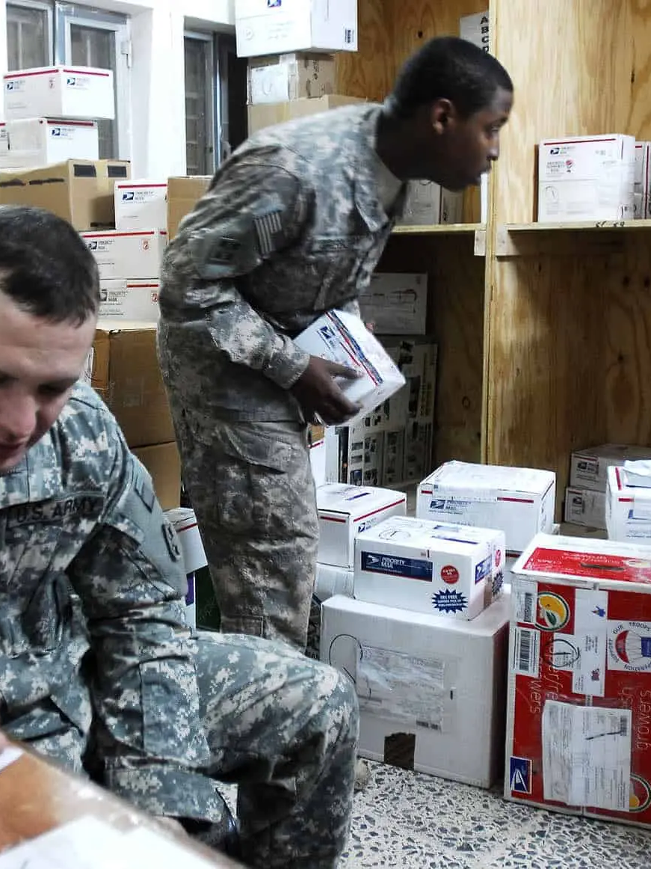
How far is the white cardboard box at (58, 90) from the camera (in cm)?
339.6
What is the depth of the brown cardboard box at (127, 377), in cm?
242.2
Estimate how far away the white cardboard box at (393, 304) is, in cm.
416.8
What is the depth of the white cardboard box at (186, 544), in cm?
235.4
